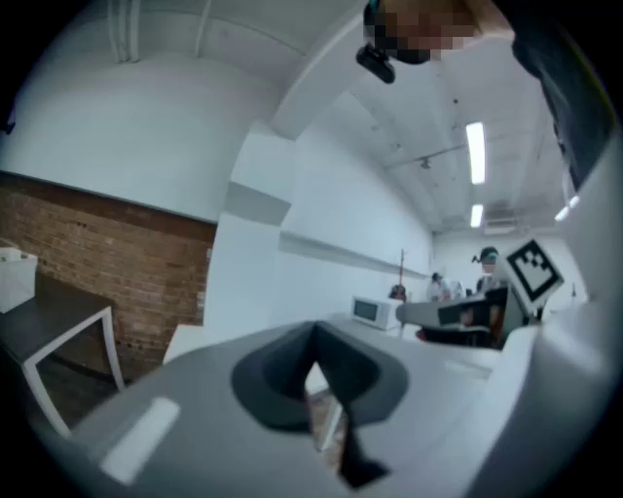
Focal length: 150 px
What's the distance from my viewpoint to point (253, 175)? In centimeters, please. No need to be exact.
Roughly 76 cm.
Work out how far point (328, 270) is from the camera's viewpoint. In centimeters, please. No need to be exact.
Roughly 148 cm.
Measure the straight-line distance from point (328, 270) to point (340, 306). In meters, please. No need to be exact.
Roughly 0.45 m.
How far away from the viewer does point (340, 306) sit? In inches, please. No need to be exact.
Roughly 61 in.
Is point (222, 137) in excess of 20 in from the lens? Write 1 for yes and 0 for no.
1
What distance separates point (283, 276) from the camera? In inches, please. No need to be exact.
Roughly 47 in.
